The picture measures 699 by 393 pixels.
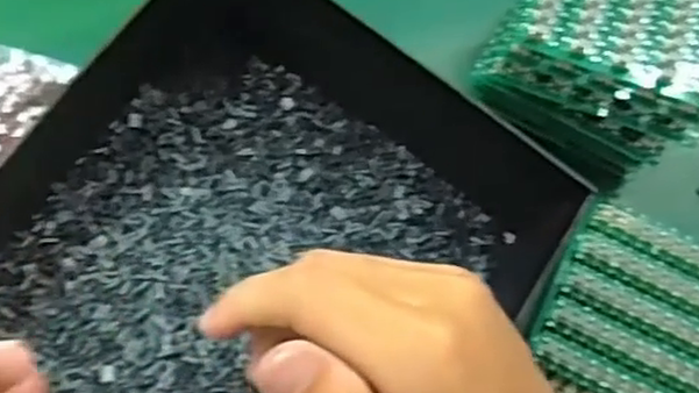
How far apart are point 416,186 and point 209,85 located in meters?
0.101

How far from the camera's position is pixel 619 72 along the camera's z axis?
1.145 ft

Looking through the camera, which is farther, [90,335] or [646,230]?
[646,230]

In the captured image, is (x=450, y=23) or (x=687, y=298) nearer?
(x=687, y=298)

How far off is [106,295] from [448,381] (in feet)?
0.495

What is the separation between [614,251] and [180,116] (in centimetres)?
20.6

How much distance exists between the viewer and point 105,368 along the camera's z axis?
0.940ft

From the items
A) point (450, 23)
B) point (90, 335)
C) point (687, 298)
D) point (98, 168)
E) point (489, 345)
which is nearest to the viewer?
point (489, 345)

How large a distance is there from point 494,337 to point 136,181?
0.168 m

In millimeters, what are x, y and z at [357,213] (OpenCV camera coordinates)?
(2, 8, 344)

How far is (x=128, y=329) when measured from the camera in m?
0.292

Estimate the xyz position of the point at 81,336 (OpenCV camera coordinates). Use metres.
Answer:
(-0.103, 0.054, 0.292)

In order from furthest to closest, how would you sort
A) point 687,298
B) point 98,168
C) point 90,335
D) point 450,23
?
1. point 450,23
2. point 687,298
3. point 98,168
4. point 90,335

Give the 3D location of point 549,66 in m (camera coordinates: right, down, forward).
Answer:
(0.083, -0.053, 0.359)

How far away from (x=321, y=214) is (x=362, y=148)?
0.126ft

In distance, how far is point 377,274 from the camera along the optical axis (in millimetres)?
229

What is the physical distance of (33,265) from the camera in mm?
305

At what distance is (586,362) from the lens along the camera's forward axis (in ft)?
1.165

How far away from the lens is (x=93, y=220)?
1.033 ft

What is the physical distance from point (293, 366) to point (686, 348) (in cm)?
23.2

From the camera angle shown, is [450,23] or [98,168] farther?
[450,23]

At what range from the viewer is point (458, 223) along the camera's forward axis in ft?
1.179

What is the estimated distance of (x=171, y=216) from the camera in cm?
31.8
